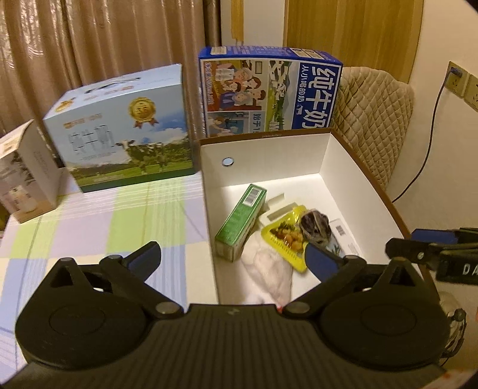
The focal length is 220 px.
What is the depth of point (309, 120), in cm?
44.6
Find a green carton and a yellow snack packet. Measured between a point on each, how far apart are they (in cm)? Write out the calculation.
Green carton: pixel (240, 223), depth ~ 31.1 cm
Yellow snack packet: pixel (285, 239), depth ~ 29.4 cm
Difference in the image plane ~ 6.4 cm
Depth difference = 31.1 - 29.4 = 1.7 cm
Total distance = sqrt(difference in the image plane**2 + depth difference**2) = sqrt(6.4**2 + 1.7**2) = 6.6 cm
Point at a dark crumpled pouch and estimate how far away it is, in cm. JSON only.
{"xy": [315, 226], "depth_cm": 29.9}
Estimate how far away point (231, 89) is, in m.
0.394
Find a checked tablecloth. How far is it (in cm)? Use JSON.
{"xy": [105, 221], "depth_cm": 37.7}
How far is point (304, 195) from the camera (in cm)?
41.6
